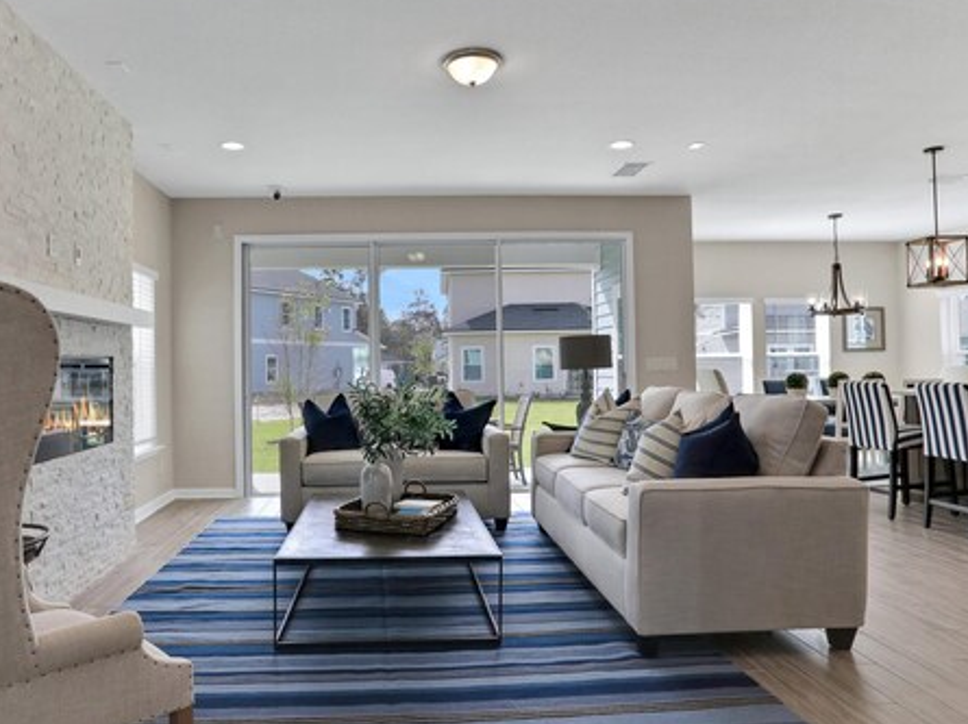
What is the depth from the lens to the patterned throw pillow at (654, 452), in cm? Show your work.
Opposite edges: (674, 412), (660, 480)
Real span parallel to the image plane ≈ 33.0 cm
Apparent span = sqrt((674 - 660)^2 + (480 - 412)^2) = 69 px
Focal length ≈ 720 px
Distance = focal length * real span / apparent span = 720 * 33.0 / 69 = 344.3 cm
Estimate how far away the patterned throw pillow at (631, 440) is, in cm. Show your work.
Opposite edges: (642, 417), (617, 465)
Real span parallel to the image plane ≈ 32.9 cm
Apparent span = sqrt((642 - 617)^2 + (465 - 417)^2) = 54 px
Distance = focal length * real span / apparent span = 720 * 32.9 / 54 = 438.7 cm
